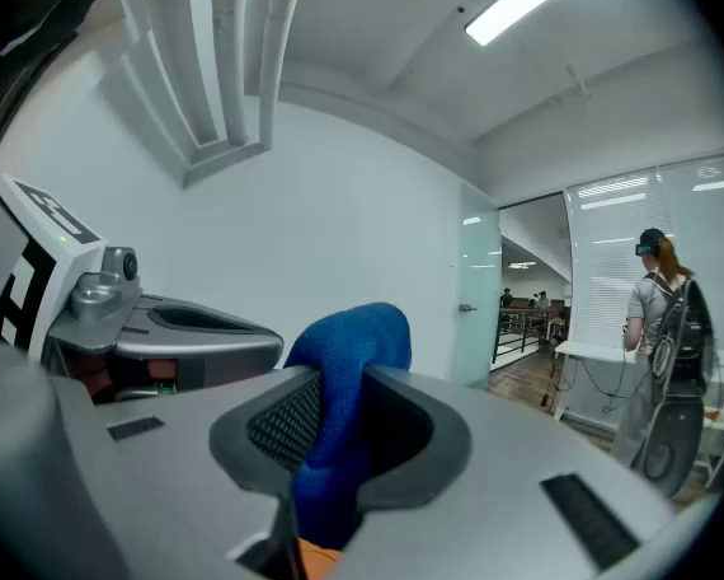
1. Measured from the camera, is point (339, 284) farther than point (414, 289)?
no
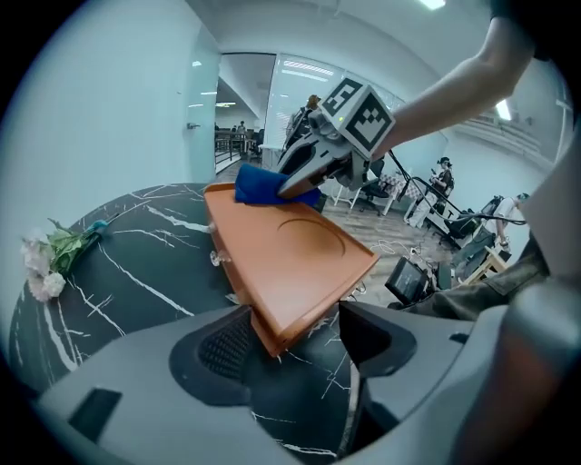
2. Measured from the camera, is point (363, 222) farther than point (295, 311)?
yes
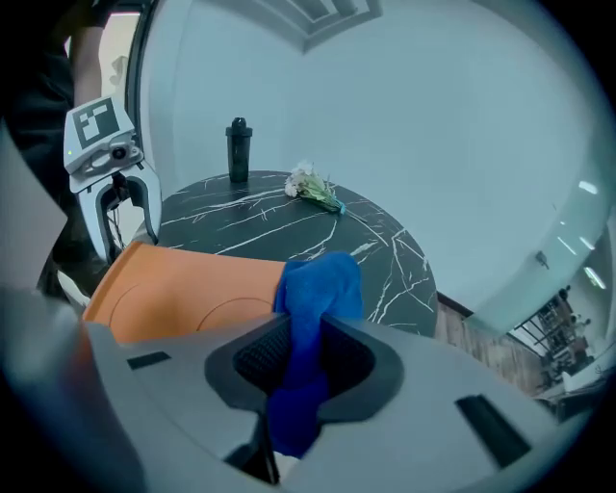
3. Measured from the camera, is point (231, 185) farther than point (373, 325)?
yes
